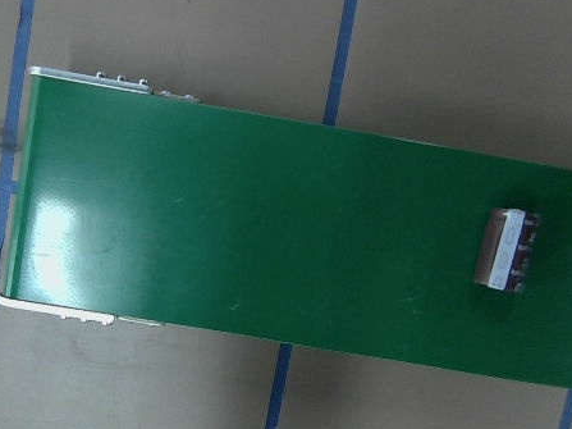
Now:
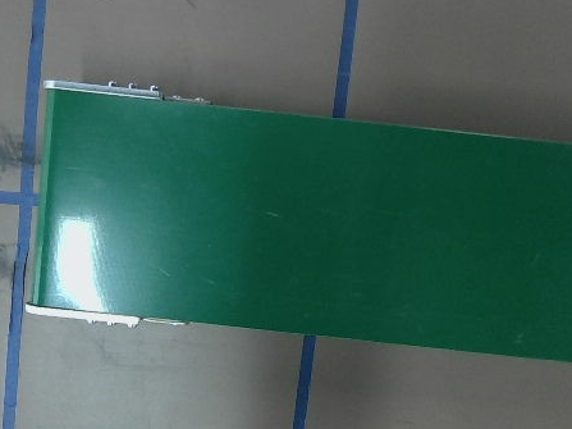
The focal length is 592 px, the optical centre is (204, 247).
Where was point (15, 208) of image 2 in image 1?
out of view
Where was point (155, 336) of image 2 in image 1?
[129, 335]
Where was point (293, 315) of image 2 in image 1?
[271, 323]
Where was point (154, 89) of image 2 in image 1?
[143, 82]
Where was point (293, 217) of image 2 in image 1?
[277, 223]
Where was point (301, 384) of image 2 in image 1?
[274, 391]
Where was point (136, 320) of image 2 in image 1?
[111, 318]
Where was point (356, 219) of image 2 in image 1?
[340, 229]
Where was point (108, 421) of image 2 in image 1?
[76, 419]
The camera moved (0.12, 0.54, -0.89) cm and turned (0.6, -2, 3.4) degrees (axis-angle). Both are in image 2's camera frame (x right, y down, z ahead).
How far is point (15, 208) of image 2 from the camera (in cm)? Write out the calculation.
In image 1: out of view, so can't triangulate
Depth ≈ 48.1 cm
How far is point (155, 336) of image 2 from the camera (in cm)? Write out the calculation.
In image 1: (129, 335)
Lens distortion: small
Without the rotation = (129, 335) rotated by (-0.6, 2, -3.4) degrees = (155, 345)
Parallax in y = 345 − 336 = 9 px, too small to triangulate
Depth ≈ 48.8 cm
